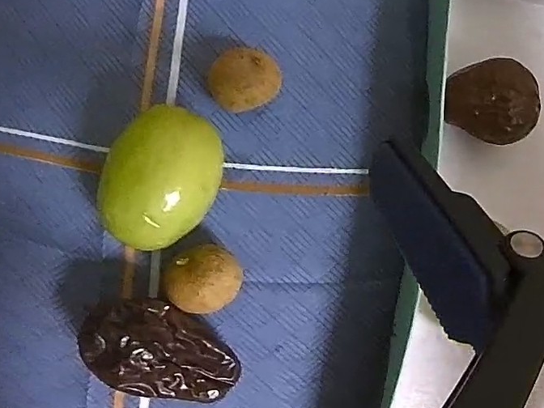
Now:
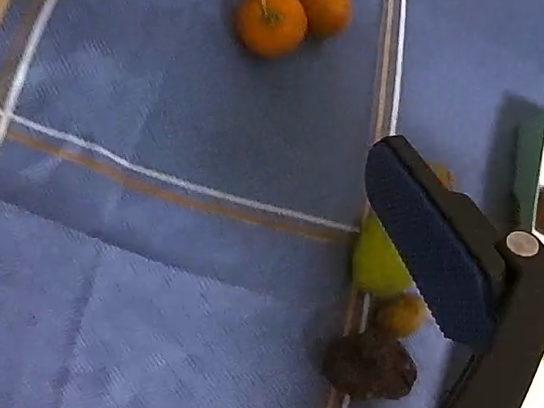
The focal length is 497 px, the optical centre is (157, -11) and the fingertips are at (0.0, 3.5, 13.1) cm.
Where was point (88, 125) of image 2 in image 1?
out of view
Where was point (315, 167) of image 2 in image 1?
[65, 72]
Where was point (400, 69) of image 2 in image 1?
out of view
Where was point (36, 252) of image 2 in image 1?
out of view
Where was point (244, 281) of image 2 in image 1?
out of view
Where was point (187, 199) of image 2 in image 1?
out of view
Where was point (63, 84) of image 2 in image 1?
out of view
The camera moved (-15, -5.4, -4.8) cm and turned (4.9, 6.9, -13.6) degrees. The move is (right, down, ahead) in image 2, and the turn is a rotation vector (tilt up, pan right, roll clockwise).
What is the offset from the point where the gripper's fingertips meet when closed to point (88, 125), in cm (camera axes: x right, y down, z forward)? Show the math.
In image 1: out of view, so can't triangulate
Depth by eye ≈ 22.4 cm
Right of the camera ≈ -3.2 cm
Down from the camera ≈ 6.3 cm
From the fingertips = (right, down, depth) − fingertips = (-3.2, 6.3, 22.4) − (0.0, 3.5, 13.1) = (-3.2, 2.8, 9.3) cm
Is that point where the fingertips would close? no
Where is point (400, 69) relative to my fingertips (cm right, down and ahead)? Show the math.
In image 1: out of view, so can't triangulate
Depth by eye ≈ 26.7 cm
Right of the camera ≈ 14.4 cm
Down from the camera ≈ 4.7 cm
From the fingertips = (right, down, depth) − fingertips = (14.4, 4.7, 26.7) − (0.0, 3.5, 13.1) = (14.4, 1.2, 13.6) cm
Is that point where the fingertips would close? no
